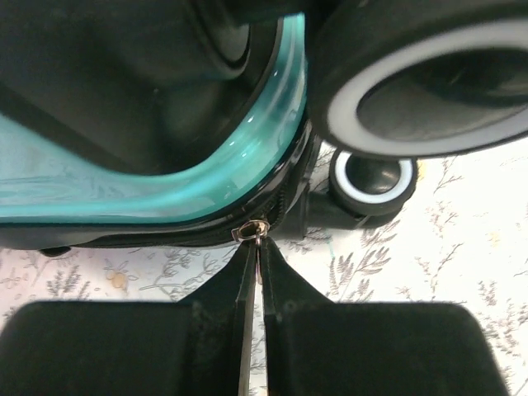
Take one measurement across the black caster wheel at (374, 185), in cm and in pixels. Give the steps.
Actual size ~ 4.9 cm
Edges: (329, 180), (413, 190)
Apparent size = sqrt((413 - 329)**2 + (190 - 180)**2) = 85 px
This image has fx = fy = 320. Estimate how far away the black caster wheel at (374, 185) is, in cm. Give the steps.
Distance from the camera = focal length * actual size / apparent size = 320 * 4.9 / 85 = 18.4 cm
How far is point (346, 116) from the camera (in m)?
0.07
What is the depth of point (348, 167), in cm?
20.0
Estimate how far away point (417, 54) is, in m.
0.05
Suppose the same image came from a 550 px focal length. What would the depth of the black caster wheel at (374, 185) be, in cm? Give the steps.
Distance from the camera = focal length * actual size / apparent size = 550 * 4.9 / 85 = 31.7 cm
